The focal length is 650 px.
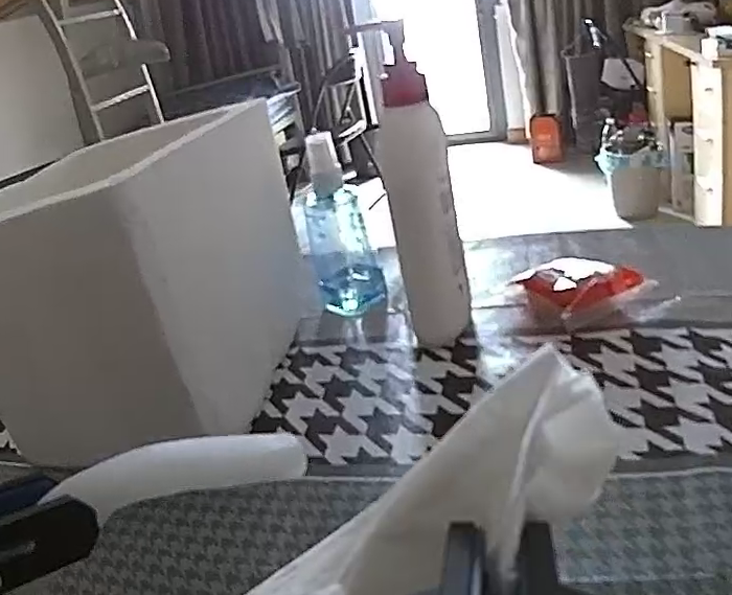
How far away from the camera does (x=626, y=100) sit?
2846mm

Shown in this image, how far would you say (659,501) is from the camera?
24.1 centimetres

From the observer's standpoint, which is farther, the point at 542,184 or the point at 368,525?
the point at 542,184

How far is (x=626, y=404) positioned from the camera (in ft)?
1.00

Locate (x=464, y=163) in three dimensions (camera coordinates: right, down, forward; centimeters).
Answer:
(53.4, -75.7, 353.2)

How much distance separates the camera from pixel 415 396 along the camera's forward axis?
13.86 inches

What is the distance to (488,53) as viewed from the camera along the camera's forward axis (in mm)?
3648

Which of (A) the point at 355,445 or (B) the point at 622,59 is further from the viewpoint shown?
(B) the point at 622,59

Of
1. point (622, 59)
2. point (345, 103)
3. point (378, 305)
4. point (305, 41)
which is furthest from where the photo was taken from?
point (305, 41)

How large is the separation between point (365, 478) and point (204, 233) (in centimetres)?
15.0

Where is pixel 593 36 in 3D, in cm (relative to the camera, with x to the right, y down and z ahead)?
(106.6, -134.1, 288.3)

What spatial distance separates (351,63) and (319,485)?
289.0 centimetres

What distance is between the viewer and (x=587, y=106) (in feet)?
10.02

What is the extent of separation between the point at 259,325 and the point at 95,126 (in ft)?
5.52

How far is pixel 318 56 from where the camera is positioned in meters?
3.64

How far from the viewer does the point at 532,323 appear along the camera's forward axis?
0.40m

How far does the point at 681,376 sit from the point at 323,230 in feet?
0.82

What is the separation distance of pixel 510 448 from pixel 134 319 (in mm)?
226

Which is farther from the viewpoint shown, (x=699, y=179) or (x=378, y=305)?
(x=699, y=179)

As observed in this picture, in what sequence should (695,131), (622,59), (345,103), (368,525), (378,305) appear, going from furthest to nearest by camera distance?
(345,103), (622,59), (695,131), (378,305), (368,525)

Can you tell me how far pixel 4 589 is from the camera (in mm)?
133

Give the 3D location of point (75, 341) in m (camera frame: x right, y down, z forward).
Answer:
(-0.152, 0.018, 0.309)

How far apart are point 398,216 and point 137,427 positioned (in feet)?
0.62
